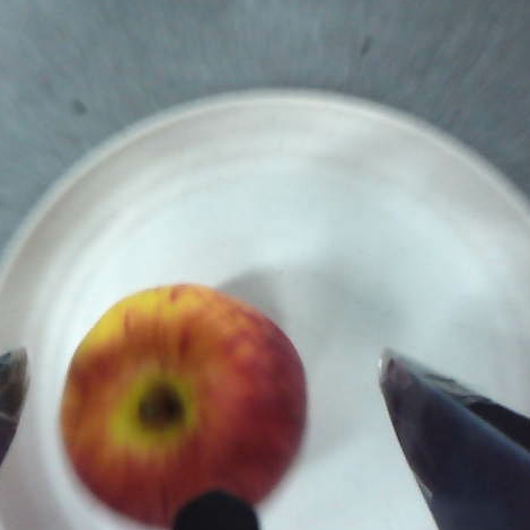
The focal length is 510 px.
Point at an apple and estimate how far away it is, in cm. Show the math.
Position in the image: (185, 395)
Edge pixels: (62, 432), (302, 370)
Apparent size = sqrt((302 - 62)^2 + (432 - 370)^2) = 248 px
Actual size ≈ 6.6 cm
Depth = focal length * actual size / apparent size = 510 * 6.6 / 248 = 13.6 cm
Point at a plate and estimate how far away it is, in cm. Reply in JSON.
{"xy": [324, 208], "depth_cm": 19.5}
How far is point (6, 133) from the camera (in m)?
0.221
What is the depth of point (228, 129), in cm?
20.1
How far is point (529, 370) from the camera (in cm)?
17.5
